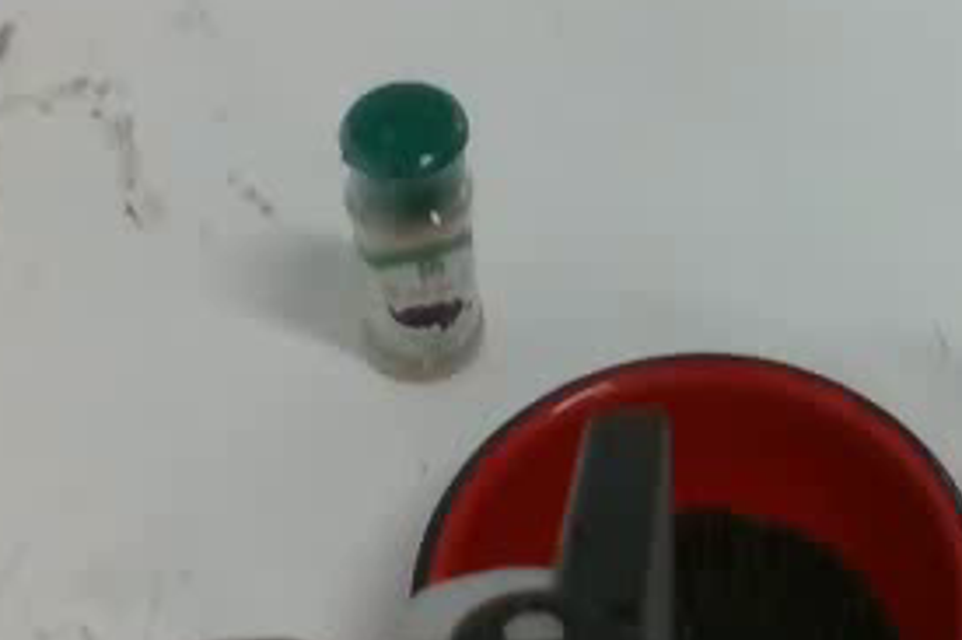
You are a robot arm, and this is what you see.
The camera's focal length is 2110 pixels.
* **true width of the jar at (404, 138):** 3.3 cm.
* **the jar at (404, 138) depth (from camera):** 60.2 cm.
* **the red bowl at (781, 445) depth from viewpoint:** 61.4 cm.
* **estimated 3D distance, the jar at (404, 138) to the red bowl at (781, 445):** 14.0 cm.
